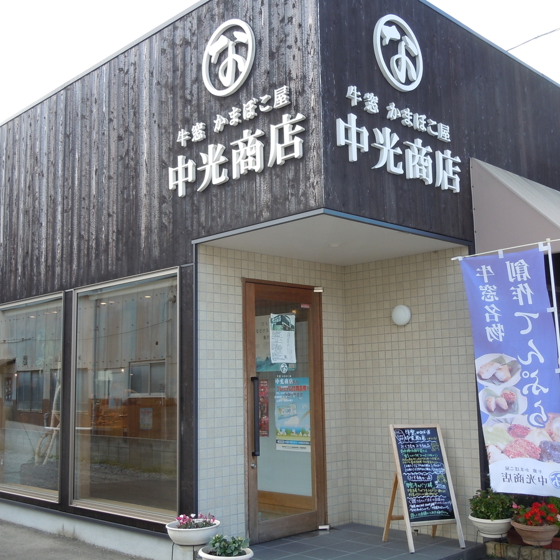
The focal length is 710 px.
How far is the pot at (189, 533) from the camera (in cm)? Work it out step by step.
Edge pixels: (167, 532), (218, 531)
Real size ~ 33.6 cm
Size in pixels = sqrt((218 - 167)**2 + (532 - 531)**2) = 51 px
Distance = focal length * real size / size in pixels = 710 * 33.6 / 51 = 467.8 cm
